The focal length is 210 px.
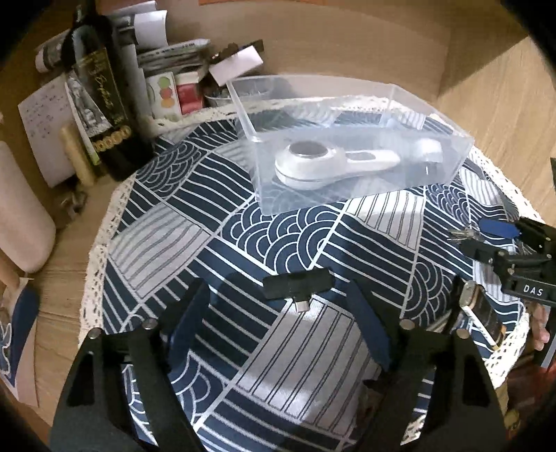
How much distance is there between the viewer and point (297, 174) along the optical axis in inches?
5.52

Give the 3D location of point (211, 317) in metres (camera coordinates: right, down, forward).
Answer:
(-0.040, 0.056, 0.116)

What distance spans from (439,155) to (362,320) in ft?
0.605

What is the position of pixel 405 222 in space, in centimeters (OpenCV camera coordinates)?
(11.4, -0.2, 16.6)

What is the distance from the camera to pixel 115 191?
0.187 metres

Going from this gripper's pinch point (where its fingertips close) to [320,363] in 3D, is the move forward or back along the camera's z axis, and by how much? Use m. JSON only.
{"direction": "back", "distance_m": 0.030}

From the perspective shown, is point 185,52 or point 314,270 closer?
point 314,270

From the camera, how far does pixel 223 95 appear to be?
0.249 m

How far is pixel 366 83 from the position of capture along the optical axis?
234 millimetres

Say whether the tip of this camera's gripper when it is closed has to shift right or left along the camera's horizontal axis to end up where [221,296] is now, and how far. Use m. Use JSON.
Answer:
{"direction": "left", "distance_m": 0.035}

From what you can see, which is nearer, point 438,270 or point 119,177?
point 438,270

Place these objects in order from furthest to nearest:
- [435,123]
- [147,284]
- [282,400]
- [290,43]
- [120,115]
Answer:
[290,43] → [435,123] → [120,115] → [147,284] → [282,400]

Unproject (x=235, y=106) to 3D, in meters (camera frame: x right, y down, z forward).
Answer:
(-0.031, -0.088, 0.140)

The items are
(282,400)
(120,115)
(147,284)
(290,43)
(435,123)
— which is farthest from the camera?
(290,43)

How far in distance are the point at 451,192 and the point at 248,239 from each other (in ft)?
0.816

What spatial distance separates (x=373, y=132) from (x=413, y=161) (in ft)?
0.229

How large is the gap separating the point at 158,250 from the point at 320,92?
0.273 meters

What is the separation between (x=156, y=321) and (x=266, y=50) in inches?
15.18

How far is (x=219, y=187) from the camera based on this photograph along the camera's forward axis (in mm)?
182

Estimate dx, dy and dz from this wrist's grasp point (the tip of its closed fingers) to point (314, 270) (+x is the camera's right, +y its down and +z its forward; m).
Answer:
(0.025, -0.005, 0.007)

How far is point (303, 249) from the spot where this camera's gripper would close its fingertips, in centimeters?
3.2

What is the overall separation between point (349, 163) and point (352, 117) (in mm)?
207

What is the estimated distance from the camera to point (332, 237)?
0.155 metres

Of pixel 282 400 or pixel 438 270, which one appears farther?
pixel 438 270

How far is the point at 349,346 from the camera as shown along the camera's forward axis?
107 millimetres

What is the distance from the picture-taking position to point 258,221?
16.1cm

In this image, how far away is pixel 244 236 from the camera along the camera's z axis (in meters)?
0.153
